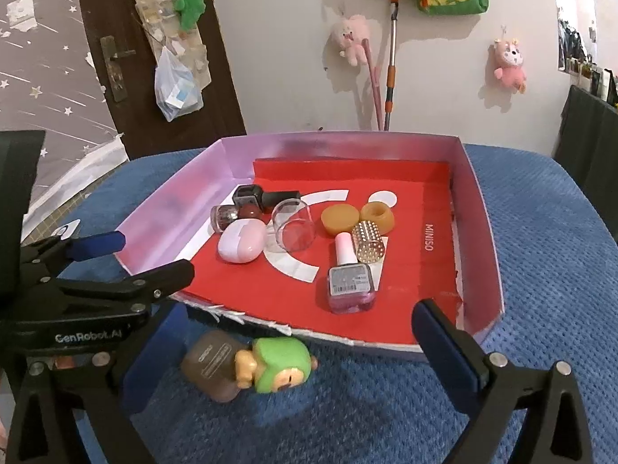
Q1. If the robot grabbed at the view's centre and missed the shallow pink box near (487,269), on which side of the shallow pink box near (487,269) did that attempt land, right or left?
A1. left

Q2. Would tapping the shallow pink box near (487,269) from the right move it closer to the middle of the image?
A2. yes

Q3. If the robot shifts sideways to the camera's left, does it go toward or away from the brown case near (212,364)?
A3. toward

